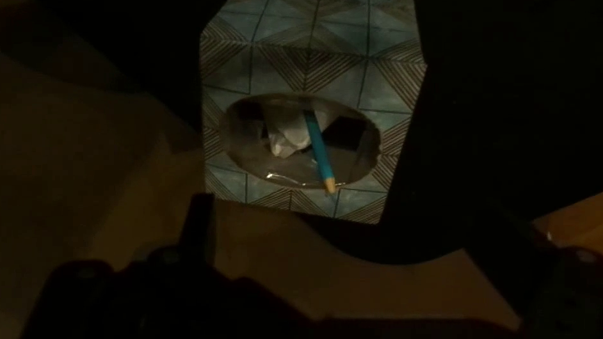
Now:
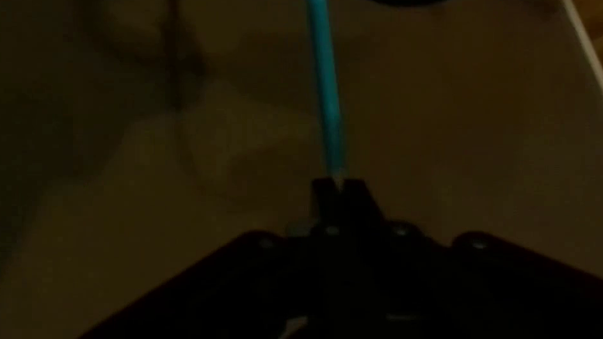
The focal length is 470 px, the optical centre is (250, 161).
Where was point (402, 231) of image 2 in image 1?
on the gripper
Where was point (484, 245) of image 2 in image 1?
on the gripper
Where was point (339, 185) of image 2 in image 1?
on the gripper
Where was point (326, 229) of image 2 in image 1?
on the gripper
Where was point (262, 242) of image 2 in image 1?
on the gripper
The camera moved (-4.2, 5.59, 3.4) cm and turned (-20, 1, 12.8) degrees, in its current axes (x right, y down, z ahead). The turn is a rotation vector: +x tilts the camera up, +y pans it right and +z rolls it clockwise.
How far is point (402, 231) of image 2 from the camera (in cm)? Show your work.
In image 1: it moves with the camera, so can't triangulate
Estimated depth ≈ 12.7 cm
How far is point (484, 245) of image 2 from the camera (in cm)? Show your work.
In image 1: it moves with the camera, so can't triangulate
Estimated depth ≈ 11.8 cm
